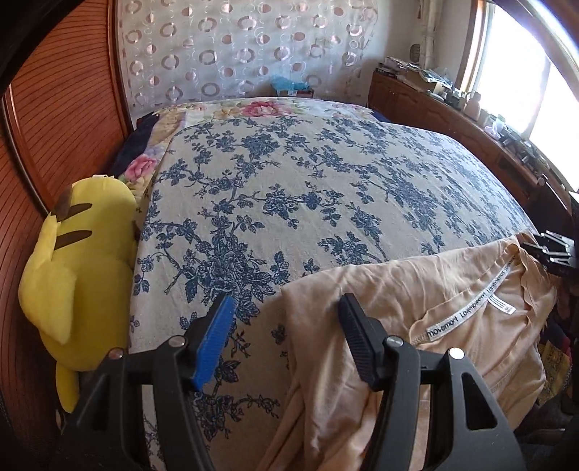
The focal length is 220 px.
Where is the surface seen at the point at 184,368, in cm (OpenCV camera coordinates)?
(-3.6, 4.5, 6.3)

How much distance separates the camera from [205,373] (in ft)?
0.22

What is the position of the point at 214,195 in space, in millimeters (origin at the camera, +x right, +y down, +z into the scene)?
(-71, -44, 206)

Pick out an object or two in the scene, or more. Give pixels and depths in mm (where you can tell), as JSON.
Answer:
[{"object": "bed", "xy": [326, 203], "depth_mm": 212}, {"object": "yellow plush toy", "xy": [83, 261]}, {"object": "peach shirt", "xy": [416, 326], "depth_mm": 118}]

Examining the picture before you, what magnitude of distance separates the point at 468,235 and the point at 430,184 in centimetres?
9.3

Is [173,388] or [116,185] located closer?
[173,388]

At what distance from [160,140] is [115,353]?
0.86 metres

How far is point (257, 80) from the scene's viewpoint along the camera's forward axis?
155.3 cm

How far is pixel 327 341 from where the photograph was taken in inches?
4.20

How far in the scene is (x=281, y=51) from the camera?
1385 mm

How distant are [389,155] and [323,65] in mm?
1898

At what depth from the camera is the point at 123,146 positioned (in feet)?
2.16

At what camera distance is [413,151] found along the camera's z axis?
0.32m

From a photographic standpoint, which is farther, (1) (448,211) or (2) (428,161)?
(2) (428,161)

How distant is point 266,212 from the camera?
0.649 feet

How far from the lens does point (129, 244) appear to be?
1.126ft

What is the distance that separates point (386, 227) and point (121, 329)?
388 millimetres

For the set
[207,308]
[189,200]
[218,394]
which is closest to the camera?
[218,394]
